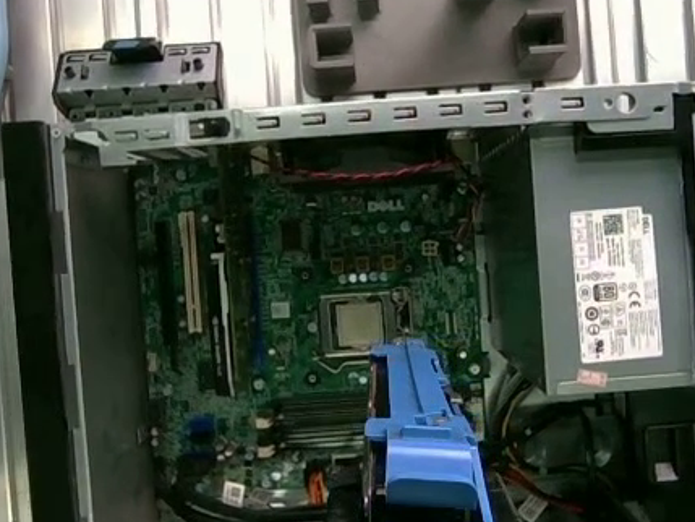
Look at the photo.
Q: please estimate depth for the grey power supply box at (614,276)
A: Approx. 32.0 centimetres
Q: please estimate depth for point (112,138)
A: Approx. 31.0 centimetres
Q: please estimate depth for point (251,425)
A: Approx. 46.9 centimetres
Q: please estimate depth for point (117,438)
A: Approx. 42.1 centimetres
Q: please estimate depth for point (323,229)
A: Approx. 46.4 centimetres
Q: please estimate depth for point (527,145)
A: Approx. 32.5 centimetres
